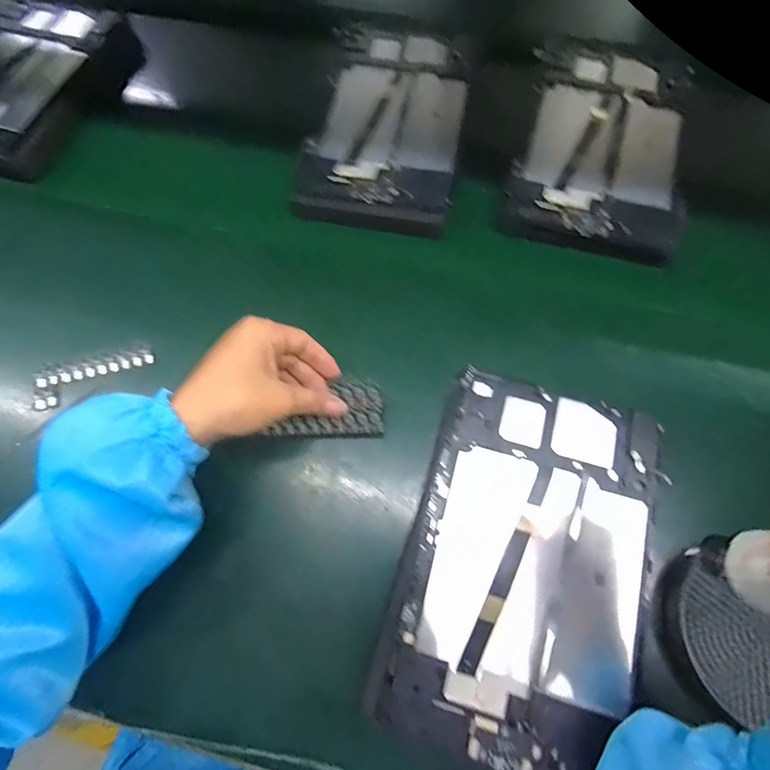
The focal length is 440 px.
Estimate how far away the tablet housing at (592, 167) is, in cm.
43.1
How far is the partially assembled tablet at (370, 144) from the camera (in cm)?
45.5
